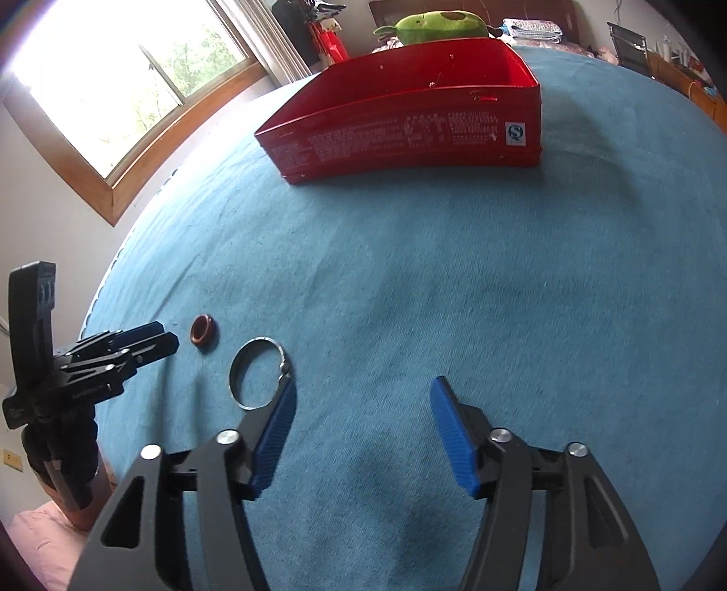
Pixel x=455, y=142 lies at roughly 170 mm from the camera.
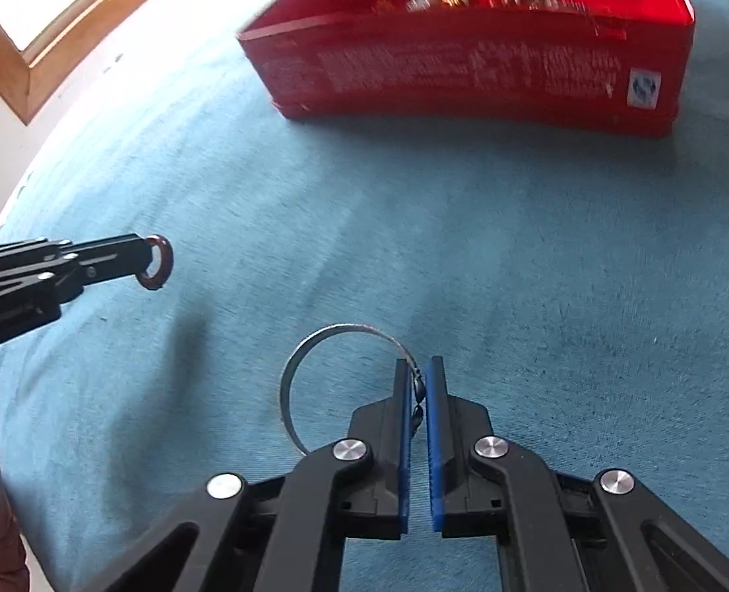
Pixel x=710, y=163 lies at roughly 135 mm from the camera.
